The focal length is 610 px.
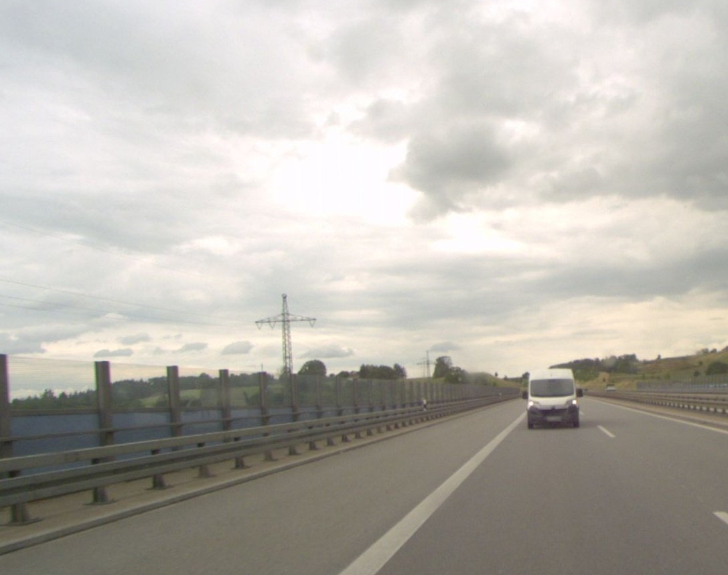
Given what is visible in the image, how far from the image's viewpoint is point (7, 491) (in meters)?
8.79

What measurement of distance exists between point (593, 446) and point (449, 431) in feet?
32.5

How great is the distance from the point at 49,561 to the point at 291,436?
9032 mm

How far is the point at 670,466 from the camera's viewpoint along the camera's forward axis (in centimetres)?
1059

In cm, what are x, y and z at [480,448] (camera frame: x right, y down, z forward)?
(330, 450, 1690)

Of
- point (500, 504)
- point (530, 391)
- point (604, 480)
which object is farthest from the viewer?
point (530, 391)

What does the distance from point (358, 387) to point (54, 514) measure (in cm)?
1578

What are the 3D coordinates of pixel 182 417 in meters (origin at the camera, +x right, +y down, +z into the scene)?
(-3.61, 2.83, 14.39)

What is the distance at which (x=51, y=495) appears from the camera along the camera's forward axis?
29.3ft

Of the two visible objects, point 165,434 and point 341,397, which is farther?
point 341,397

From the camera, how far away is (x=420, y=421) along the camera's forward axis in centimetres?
3000

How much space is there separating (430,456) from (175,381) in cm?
589

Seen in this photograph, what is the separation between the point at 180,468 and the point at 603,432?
13633mm

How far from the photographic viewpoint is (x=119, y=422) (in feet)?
41.3

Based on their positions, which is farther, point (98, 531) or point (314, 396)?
point (314, 396)

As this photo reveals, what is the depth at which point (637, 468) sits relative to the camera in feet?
35.1

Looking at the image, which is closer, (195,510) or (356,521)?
(356,521)

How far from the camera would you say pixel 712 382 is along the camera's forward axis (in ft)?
225

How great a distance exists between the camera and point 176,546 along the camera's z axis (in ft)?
24.8

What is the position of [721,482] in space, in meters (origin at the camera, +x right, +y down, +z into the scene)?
(5.61, 3.00, 8.28)

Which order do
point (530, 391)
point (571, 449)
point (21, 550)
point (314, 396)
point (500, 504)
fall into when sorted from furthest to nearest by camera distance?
1. point (530, 391)
2. point (314, 396)
3. point (571, 449)
4. point (500, 504)
5. point (21, 550)

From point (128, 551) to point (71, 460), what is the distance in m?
4.36

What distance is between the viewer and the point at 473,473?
1182 cm
